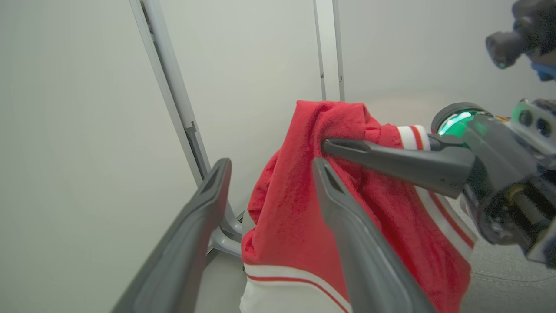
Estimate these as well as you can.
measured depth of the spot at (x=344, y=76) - 1378 millimeters
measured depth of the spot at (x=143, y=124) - 537 millimeters
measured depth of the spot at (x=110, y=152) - 478 millimeters
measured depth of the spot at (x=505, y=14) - 804 millimeters
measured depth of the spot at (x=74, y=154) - 421 millimeters
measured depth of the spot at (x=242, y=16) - 793 millimeters
